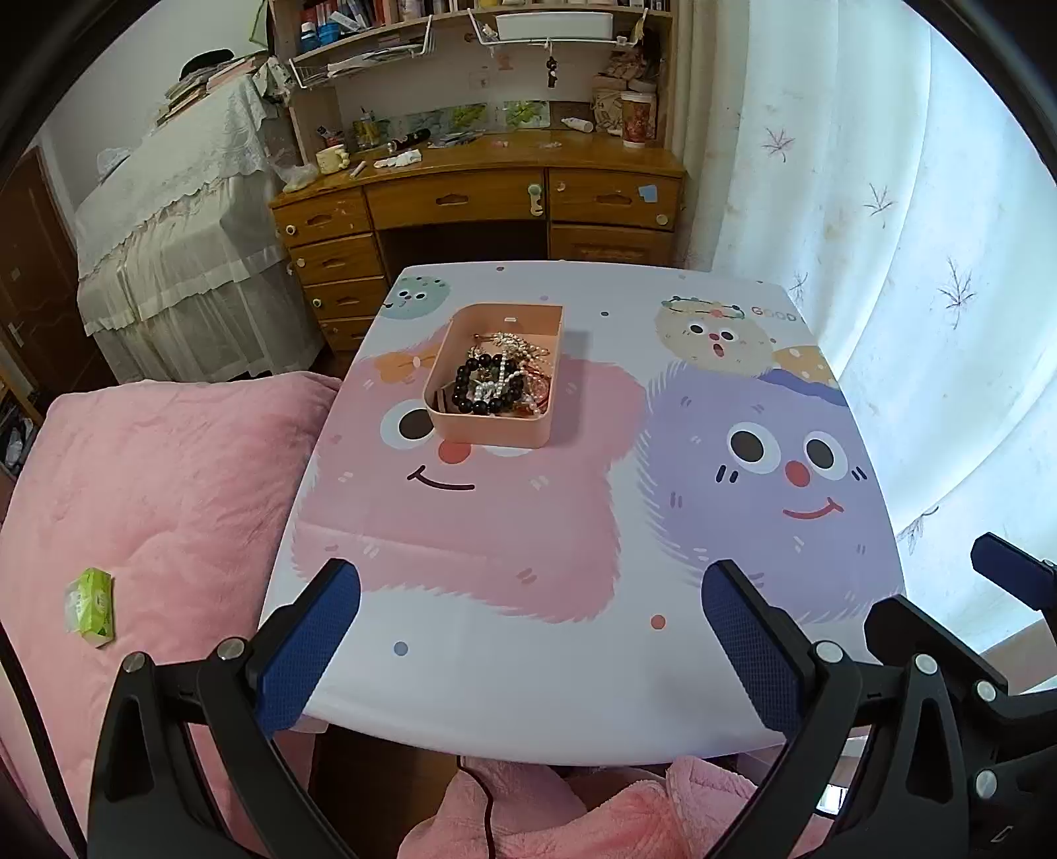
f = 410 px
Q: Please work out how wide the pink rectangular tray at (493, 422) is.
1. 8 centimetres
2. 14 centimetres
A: 2. 14 centimetres
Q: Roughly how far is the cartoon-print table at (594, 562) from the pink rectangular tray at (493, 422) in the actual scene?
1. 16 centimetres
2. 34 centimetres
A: 1. 16 centimetres
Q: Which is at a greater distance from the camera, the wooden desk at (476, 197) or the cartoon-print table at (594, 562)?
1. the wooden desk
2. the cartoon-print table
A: 1. the wooden desk
